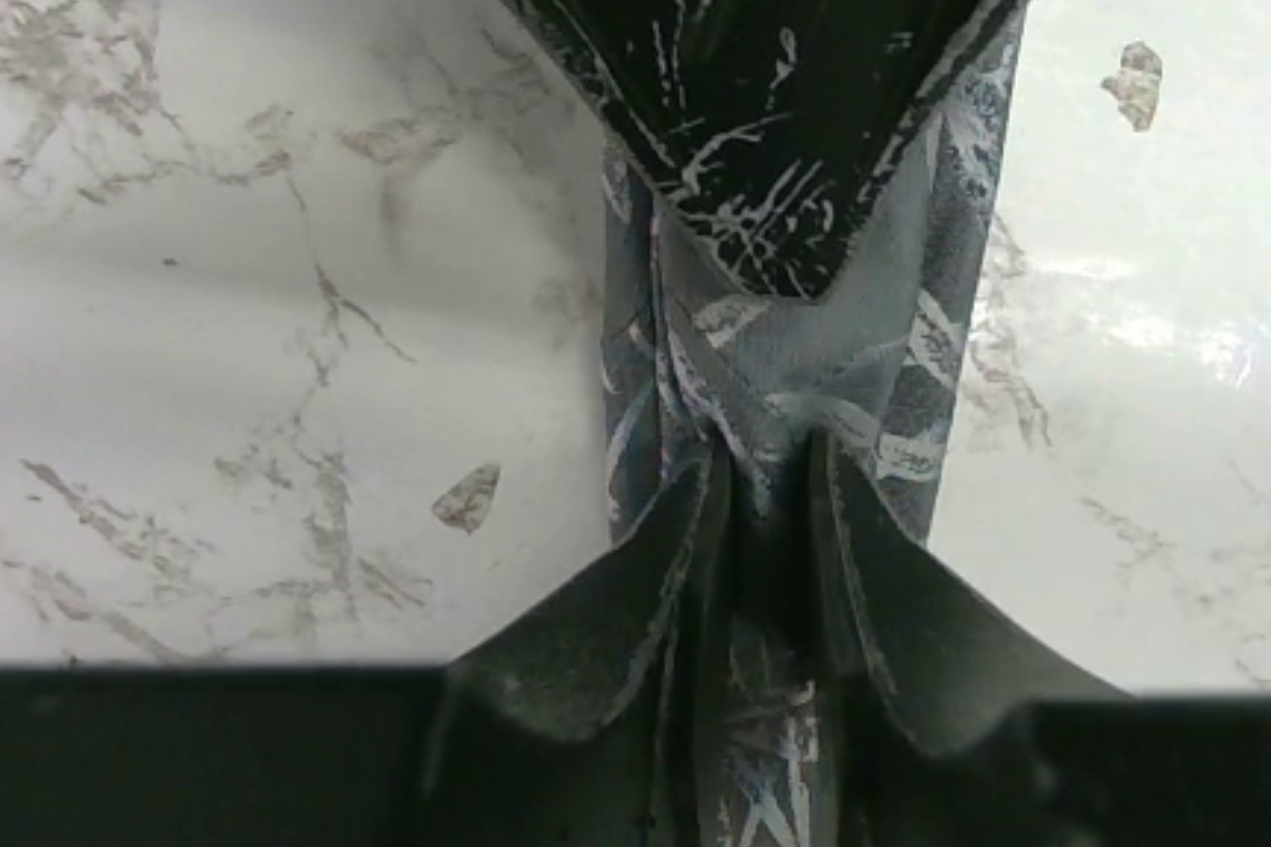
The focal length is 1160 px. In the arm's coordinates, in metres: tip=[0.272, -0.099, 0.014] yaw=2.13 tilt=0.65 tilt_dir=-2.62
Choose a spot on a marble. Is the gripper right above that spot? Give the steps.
Marble: at (213, 207)
Going straight down, the gripper lands at: (769, 466)
Error right in the image ≈ -0.070 m
Error up in the image ≈ 0.033 m
Image right, in the arm's axes = (cos(yaw), sin(yaw)) = (cos(2.13), sin(2.13)) = (-0.531, 0.848)
Image up, in the arm's axes = (-sin(yaw), cos(yaw)) = (-0.848, -0.531)
Move = error right · image right + error up · image up = -0.070 · (-0.531, 0.848) + 0.033 · (-0.848, -0.531) = (0.009, -0.077) m
New position = tip + move = (0.272, -0.099) + (0.009, -0.077) = (0.281, -0.176) m
Length of the move = √(0.009² + (-0.077)²) = 0.078 m
Lined up (within 0.02 m)? 0.078 ≥ 0.02, so no
